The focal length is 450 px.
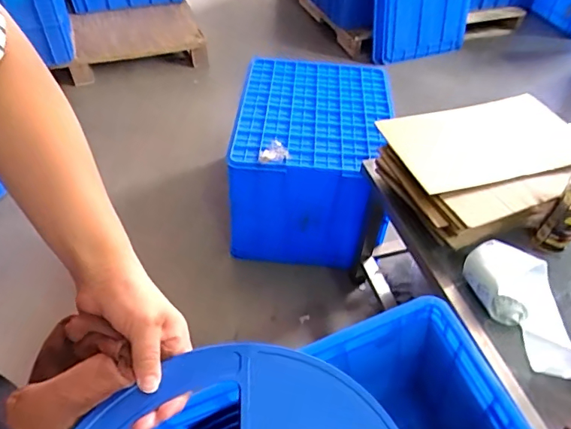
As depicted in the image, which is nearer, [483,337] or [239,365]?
[239,365]

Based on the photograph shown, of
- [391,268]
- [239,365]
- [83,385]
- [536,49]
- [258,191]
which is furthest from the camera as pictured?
[536,49]

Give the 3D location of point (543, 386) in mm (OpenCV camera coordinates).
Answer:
(432, 287, 759)

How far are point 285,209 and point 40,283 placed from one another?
96.5 cm

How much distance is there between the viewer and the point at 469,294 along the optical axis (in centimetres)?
86.3

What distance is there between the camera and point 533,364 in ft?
2.457

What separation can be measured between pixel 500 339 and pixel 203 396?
1.726 feet

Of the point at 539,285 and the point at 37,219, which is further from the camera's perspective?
the point at 539,285

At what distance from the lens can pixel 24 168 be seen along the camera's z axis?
353 mm

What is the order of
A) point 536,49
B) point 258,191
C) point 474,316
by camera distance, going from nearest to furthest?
point 474,316, point 258,191, point 536,49

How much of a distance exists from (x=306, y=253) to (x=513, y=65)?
5.523 ft

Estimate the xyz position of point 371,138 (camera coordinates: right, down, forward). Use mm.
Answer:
(239, -210, 1262)

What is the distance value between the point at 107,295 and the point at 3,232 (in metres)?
1.445

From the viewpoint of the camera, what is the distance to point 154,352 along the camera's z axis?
36.3 cm

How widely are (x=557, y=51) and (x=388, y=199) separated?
1884 millimetres

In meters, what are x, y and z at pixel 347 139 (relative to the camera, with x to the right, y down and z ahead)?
(0.170, -0.205, 1.246)

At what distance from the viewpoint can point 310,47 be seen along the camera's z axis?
102.61 inches

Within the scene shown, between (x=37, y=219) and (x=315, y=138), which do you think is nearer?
(x=37, y=219)

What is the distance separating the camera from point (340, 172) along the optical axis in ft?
3.814

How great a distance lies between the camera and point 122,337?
0.368 m

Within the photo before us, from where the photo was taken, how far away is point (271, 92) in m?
1.421

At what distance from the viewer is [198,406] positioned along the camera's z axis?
0.761m
